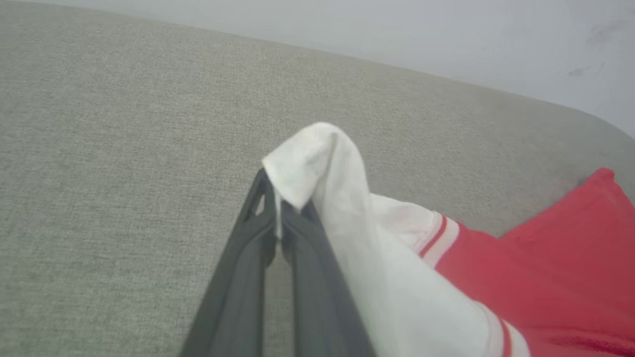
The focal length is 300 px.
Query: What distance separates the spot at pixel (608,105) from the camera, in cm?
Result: 79.7 centimetres.
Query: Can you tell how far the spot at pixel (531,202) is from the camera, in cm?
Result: 28.0 centimetres.
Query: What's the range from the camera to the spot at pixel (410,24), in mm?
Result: 559 millimetres.
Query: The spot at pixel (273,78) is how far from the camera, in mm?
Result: 298 millimetres.
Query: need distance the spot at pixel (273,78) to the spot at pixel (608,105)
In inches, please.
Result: 37.0 inches.
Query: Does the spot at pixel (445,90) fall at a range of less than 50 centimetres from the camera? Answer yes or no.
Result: Yes.
